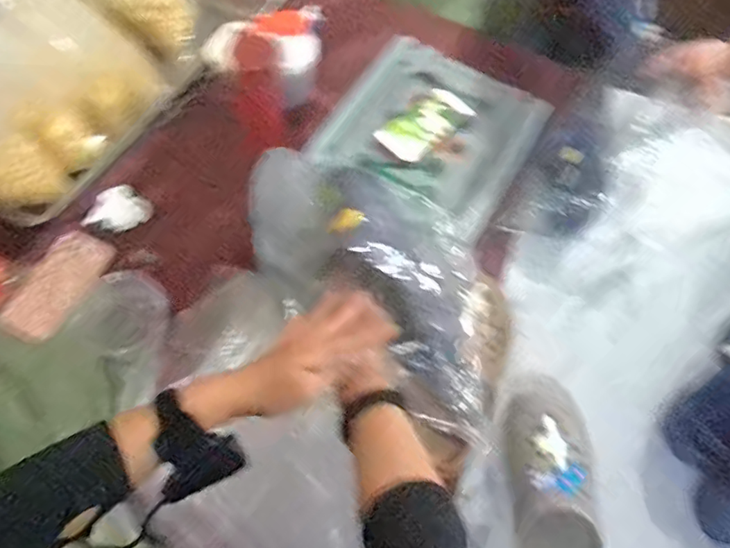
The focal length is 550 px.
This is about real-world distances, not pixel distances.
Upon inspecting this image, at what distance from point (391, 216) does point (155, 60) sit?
603 mm

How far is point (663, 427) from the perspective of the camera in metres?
0.74

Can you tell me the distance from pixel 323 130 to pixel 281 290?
0.27 m

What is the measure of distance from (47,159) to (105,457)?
54.8 centimetres

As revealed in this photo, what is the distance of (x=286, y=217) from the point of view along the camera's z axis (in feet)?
2.57

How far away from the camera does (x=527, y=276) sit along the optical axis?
2.759 feet

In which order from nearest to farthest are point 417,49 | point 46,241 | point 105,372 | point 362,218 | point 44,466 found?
1. point 44,466
2. point 362,218
3. point 105,372
4. point 46,241
5. point 417,49

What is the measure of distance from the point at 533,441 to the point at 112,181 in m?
0.70

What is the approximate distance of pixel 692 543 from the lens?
0.70m

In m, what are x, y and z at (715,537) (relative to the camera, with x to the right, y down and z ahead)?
(0.442, 0.333, 0.685)

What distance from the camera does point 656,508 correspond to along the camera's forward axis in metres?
0.73

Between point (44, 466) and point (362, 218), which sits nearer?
point (44, 466)

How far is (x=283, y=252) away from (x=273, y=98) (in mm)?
245

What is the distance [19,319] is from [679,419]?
0.91 m

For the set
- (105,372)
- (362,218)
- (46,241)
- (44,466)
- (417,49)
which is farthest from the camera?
(417,49)

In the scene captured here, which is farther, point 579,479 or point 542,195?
point 542,195

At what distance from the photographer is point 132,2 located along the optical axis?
0.93m

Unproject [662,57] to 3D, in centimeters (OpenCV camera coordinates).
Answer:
(47.6, -34.7, 87.1)

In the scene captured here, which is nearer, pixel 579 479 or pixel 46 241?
pixel 579 479

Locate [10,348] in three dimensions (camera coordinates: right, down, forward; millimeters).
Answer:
(-477, 100, 738)

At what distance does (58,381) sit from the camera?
0.70m

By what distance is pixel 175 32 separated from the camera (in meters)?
0.97

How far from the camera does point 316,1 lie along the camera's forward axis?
106.3cm
